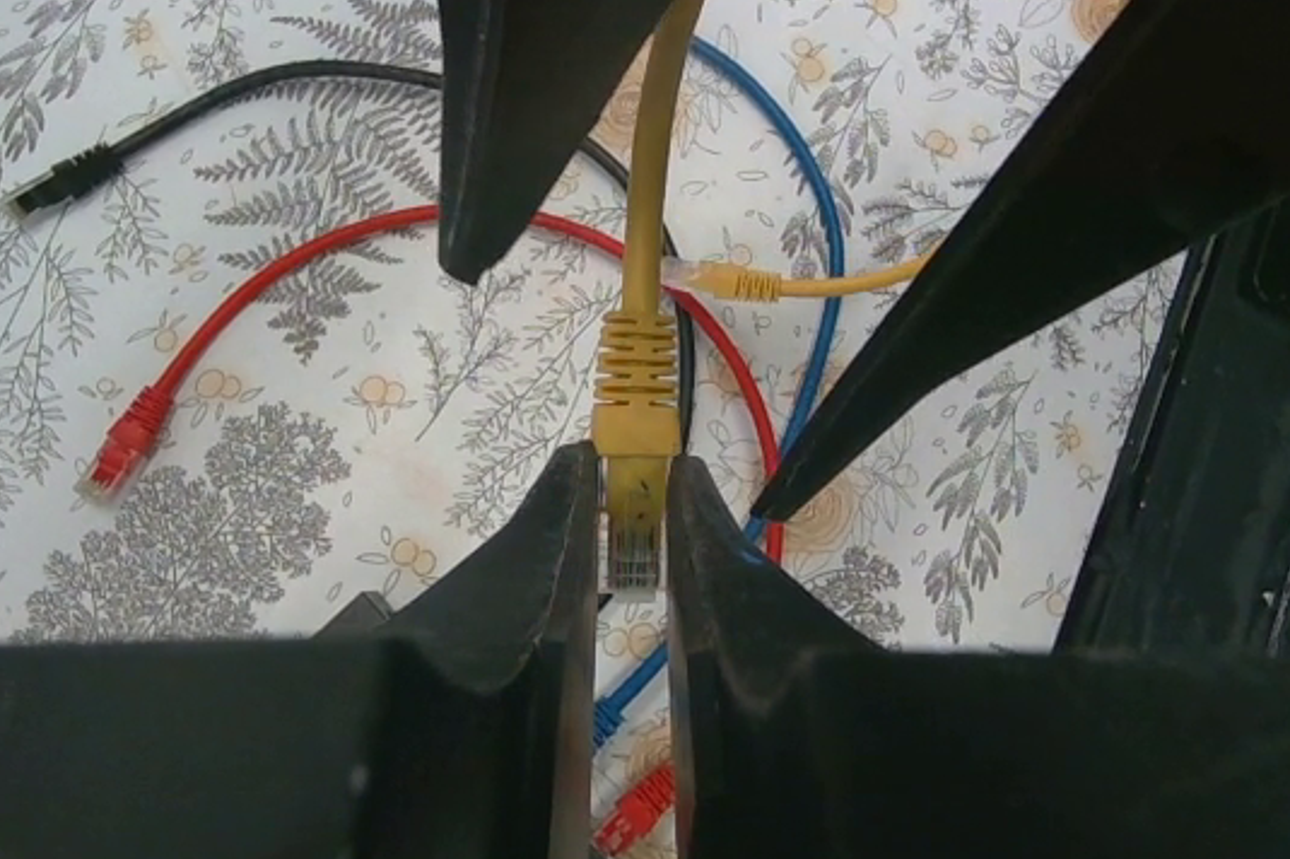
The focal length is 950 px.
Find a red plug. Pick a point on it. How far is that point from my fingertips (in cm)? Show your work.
Where the fingertips would meet: pixel (633, 473), depth ≈ 14.9 cm
Red plug: pixel (133, 435), depth ≈ 33.0 cm
Ahead = object depth − fingertip depth = 33.0 − 14.9 = 18.1 cm
Right of the fingertips ≈ -17.7 cm
Down from the fingertips ≈ 0.9 cm
Total distance = √(ahead² + right² + down²) = √(18.1² + (-17.7)² + 0.9²) = 25.3 cm
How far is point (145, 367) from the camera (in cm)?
34.8
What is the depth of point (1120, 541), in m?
0.361
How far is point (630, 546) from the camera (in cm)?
14.3
